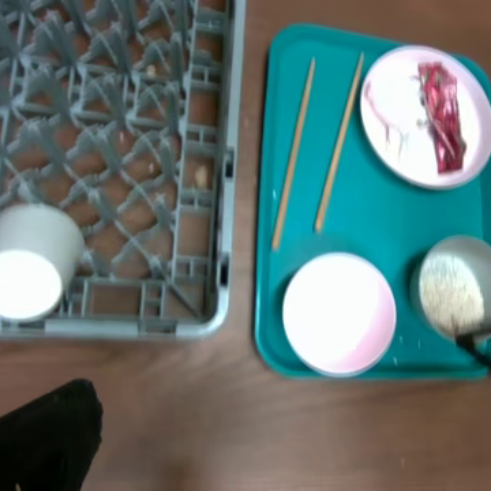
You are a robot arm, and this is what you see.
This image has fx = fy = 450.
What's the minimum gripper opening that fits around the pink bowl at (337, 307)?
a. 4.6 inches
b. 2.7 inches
a
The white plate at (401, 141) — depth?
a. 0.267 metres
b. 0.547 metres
b
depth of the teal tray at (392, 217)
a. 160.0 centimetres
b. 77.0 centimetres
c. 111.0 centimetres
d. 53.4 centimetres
d
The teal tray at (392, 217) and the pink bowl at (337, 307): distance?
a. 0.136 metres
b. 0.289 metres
a
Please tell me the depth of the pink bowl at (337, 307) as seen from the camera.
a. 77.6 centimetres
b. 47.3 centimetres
b
